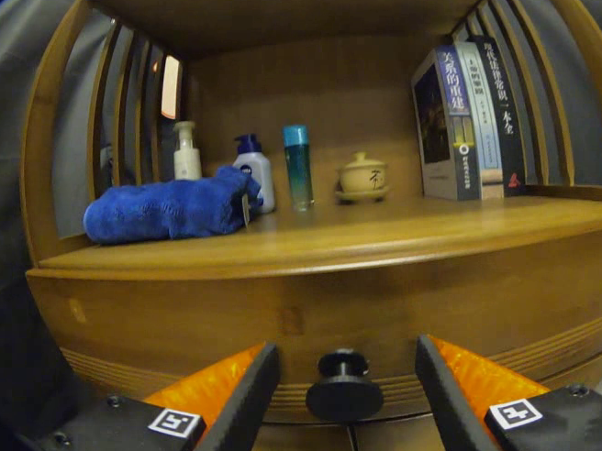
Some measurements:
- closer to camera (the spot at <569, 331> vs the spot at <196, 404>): The spot at <196, 404>
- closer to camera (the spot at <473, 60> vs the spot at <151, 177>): The spot at <473, 60>
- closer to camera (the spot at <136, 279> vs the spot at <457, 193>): The spot at <136, 279>
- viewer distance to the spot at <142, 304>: 18.3 centimetres
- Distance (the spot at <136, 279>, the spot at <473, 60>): 45.5 centimetres
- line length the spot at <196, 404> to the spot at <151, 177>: 42.2 centimetres
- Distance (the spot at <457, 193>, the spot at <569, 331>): 23.3 centimetres
